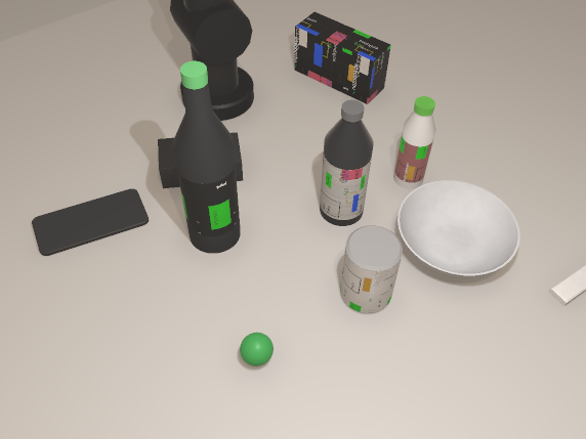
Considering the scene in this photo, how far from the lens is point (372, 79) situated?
1.114m

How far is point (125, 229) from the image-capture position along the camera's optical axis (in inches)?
37.51

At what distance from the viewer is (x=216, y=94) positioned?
110.2 centimetres

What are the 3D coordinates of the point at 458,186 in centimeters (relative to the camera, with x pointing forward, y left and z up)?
(96.7, -25.8, 5.1)

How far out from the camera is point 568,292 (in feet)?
2.889

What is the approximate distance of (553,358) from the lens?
826mm

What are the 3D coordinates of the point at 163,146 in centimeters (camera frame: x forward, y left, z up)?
(100.9, 20.4, 11.5)

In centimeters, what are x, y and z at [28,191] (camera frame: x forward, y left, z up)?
(100.4, 40.9, 4.3)

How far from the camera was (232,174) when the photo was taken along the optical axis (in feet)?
2.744

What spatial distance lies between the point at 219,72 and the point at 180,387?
0.530 meters

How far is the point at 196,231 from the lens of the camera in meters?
0.902

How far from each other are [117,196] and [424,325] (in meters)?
0.504

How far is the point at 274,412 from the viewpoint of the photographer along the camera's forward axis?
0.778 meters

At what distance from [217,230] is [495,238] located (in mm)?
414

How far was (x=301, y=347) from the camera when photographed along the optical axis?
32.89 inches
